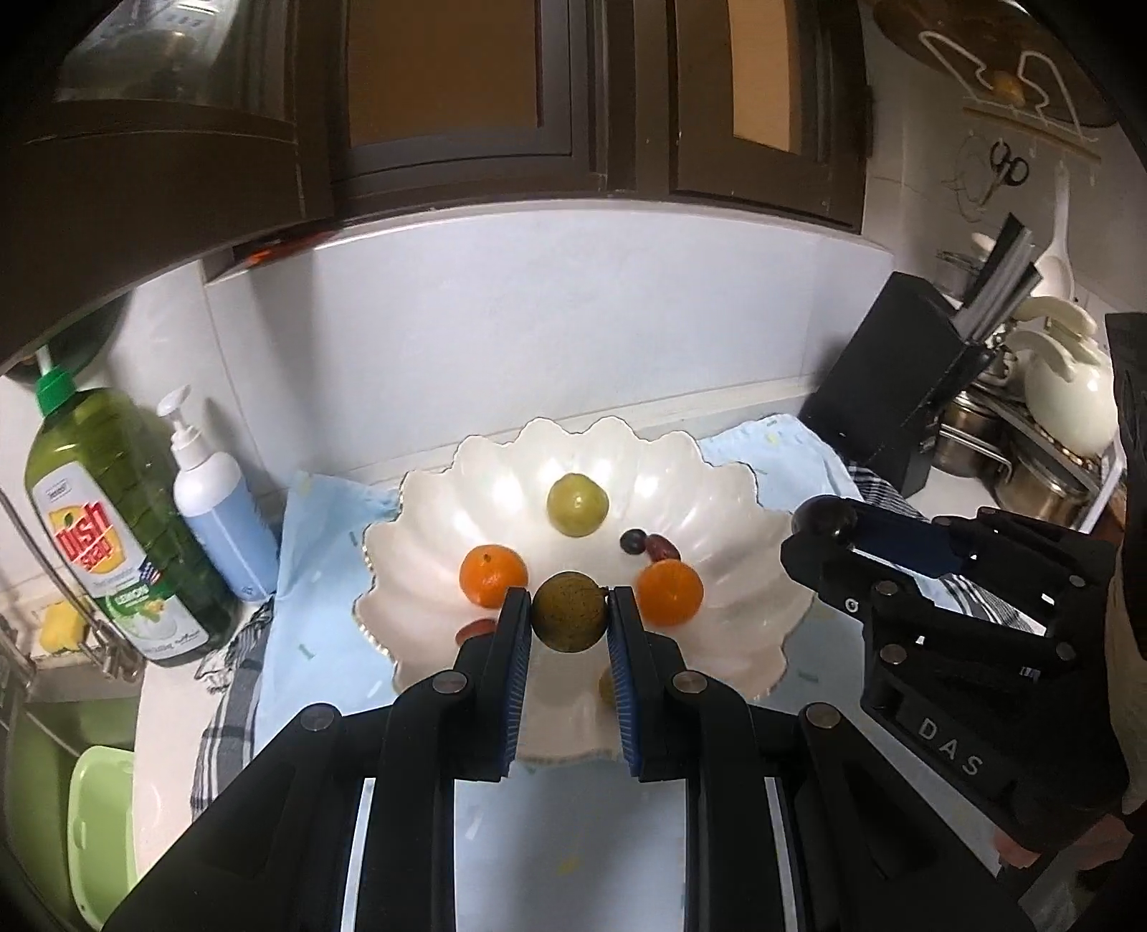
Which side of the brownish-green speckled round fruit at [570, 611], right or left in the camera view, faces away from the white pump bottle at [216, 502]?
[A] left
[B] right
B
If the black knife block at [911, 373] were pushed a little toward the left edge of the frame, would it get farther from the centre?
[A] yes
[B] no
B
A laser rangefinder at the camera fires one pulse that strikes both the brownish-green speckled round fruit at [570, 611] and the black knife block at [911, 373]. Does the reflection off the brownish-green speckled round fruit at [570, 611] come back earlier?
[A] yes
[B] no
A
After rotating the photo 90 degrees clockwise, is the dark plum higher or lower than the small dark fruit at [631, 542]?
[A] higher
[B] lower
B
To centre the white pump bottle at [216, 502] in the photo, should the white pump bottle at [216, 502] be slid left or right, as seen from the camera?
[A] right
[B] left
A
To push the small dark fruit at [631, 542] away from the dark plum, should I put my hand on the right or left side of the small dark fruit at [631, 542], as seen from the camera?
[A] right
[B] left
A
